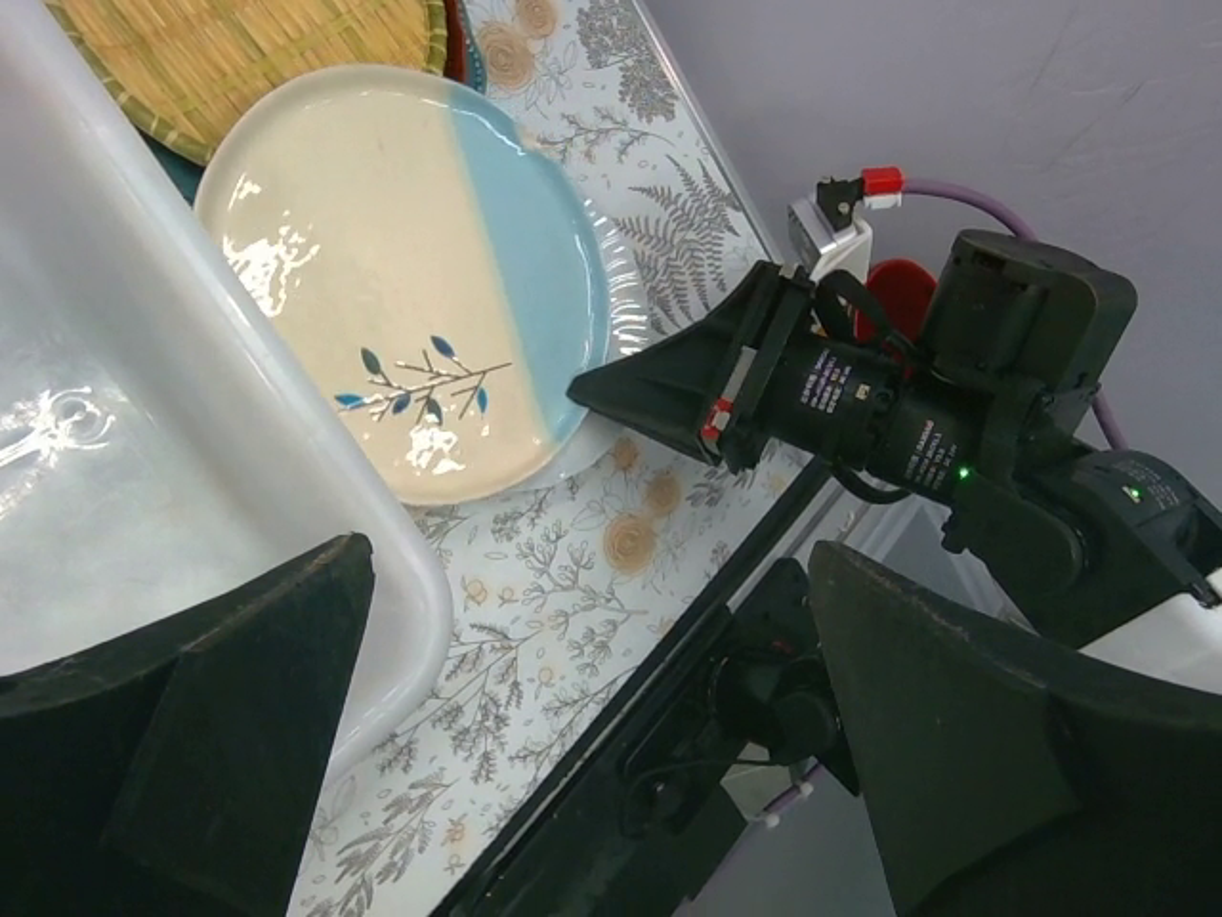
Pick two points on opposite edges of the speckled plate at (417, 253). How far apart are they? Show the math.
Actual size ~ 20.7 cm
Opposite edges: (297, 81), (559, 446)
Size in pixels = sqrt((559 - 297)**2 + (446 - 81)**2) = 449 px
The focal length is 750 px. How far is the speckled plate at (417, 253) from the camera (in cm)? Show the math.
Distance = focal length * actual size / size in pixels = 750 * 20.7 / 449 = 34.6 cm
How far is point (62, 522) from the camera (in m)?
0.31
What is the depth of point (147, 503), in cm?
33.2
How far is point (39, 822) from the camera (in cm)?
6.2
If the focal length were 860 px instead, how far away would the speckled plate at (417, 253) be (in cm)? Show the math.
Distance = focal length * actual size / size in pixels = 860 * 20.7 / 449 = 39.6 cm
